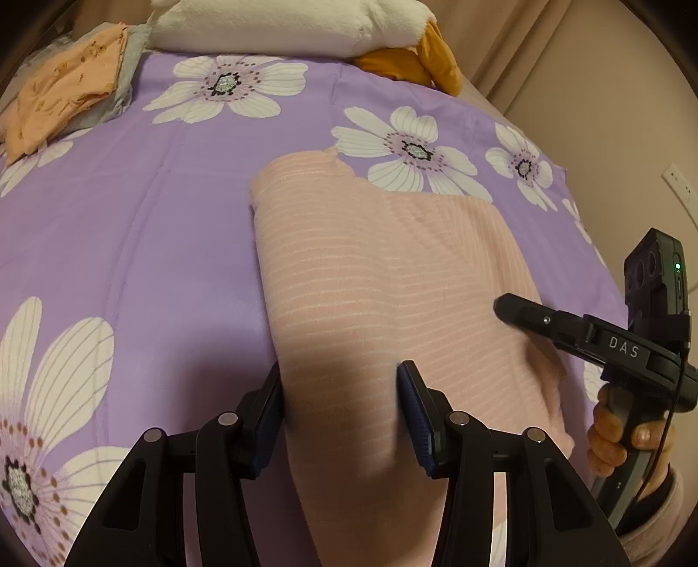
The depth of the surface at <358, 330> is 11.2 centimeters.
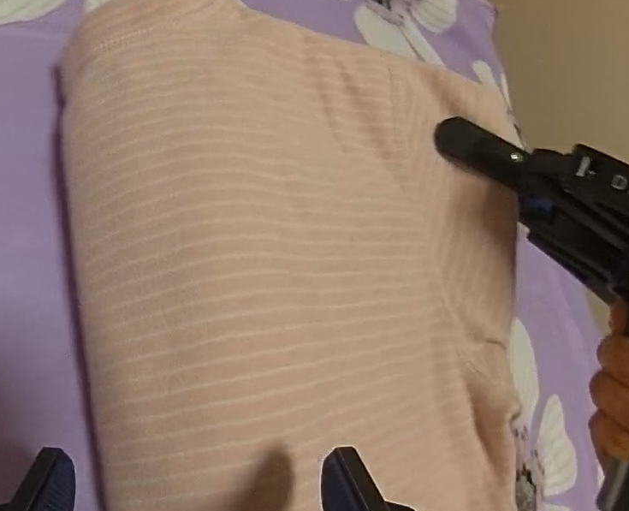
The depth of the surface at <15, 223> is 15.3 centimeters.
